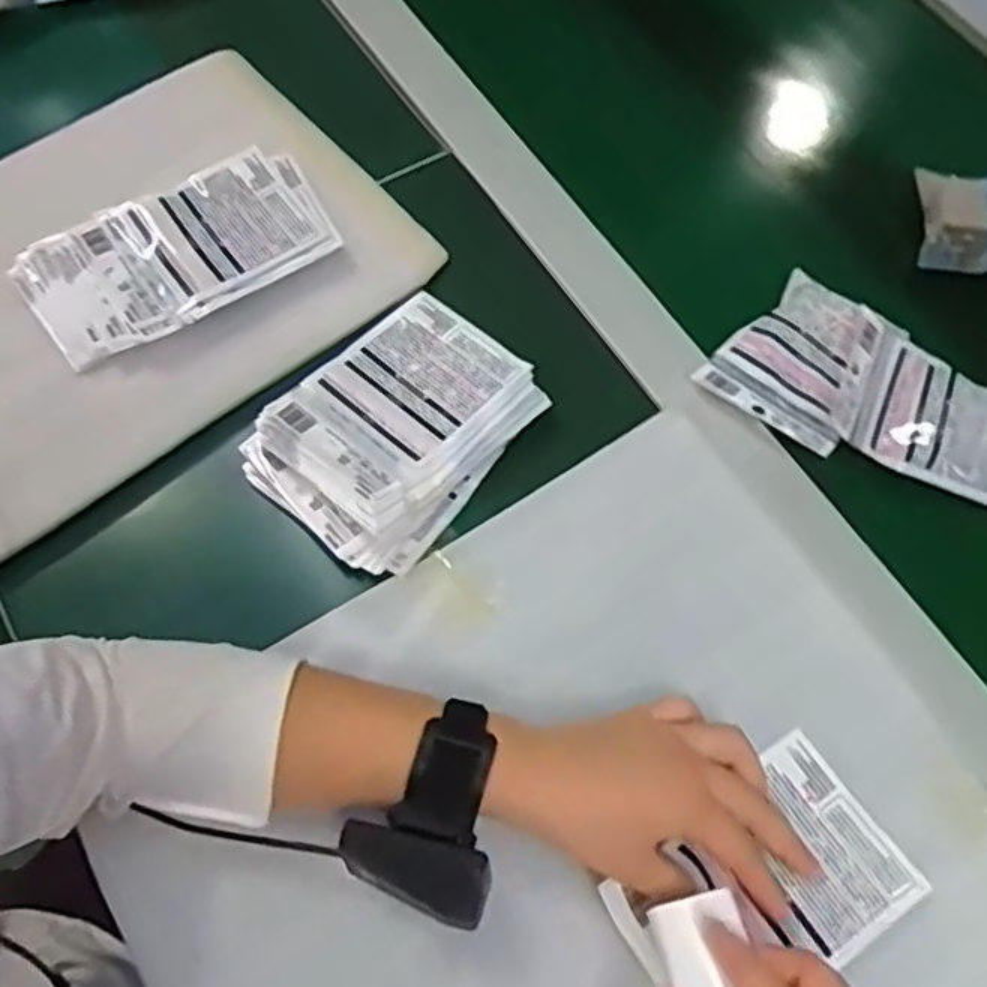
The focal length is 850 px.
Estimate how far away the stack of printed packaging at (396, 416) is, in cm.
51.3
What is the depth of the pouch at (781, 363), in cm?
55.6
